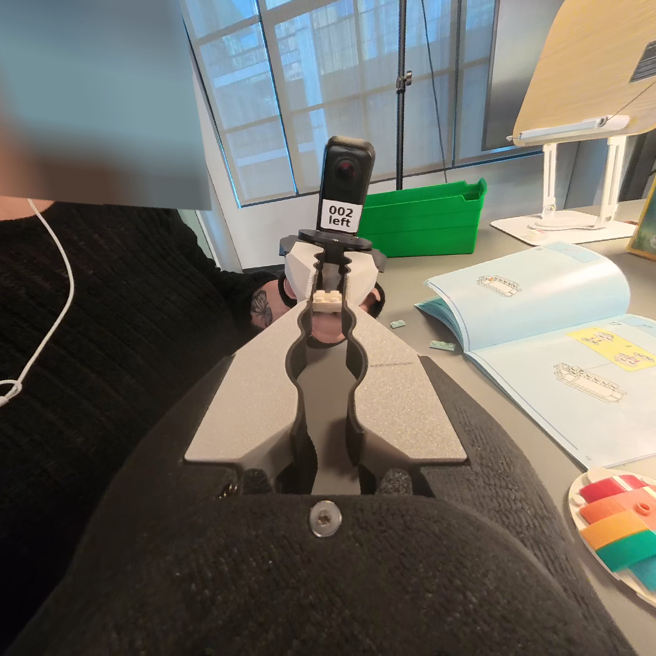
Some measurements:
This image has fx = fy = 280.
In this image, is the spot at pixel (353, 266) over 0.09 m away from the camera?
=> yep
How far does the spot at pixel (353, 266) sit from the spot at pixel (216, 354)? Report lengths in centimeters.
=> It's about 17.8 cm.
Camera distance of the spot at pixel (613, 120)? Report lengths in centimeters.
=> Close to 37.3 cm.
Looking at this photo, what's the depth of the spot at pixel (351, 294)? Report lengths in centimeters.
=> The depth is 16.6 cm.
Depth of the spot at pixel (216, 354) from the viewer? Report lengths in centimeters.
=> The spot at pixel (216, 354) sits about 28.8 cm away.
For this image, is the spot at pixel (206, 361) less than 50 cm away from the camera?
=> yep
